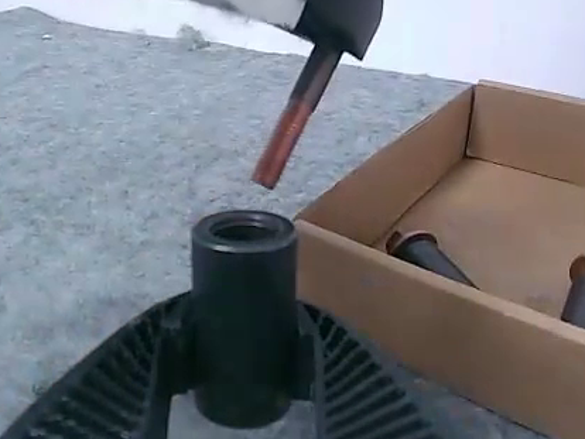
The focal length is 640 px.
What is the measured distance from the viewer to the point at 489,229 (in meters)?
0.27

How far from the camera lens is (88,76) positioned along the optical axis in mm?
478

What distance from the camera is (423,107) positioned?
40.4 cm

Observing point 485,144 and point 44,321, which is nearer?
point 44,321

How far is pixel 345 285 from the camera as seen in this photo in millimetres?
209

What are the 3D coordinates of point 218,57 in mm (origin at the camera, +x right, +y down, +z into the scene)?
(-60, -131, 507)

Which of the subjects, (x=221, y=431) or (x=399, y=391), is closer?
(x=399, y=391)

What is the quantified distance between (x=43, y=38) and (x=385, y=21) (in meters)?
0.32

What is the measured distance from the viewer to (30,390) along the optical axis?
20.3 cm

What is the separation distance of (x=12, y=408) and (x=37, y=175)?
169mm

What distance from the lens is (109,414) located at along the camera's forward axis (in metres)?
0.09

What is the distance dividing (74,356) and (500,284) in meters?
0.15

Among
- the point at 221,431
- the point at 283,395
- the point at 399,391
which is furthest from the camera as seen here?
the point at 221,431

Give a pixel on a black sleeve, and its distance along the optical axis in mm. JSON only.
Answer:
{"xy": [242, 309], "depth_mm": 110}

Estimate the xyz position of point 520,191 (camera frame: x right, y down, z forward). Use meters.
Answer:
(0.106, -0.013, 0.298)

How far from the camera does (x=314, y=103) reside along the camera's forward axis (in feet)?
0.66

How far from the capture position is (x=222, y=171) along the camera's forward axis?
0.34 m

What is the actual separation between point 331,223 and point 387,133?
0.501ft
